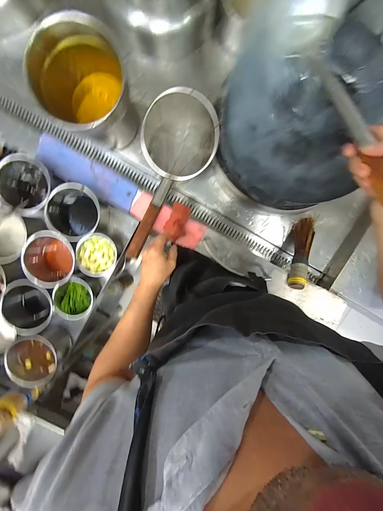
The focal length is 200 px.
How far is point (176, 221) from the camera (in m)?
0.59
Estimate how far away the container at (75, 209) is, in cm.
61.6
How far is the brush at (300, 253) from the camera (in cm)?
65.8
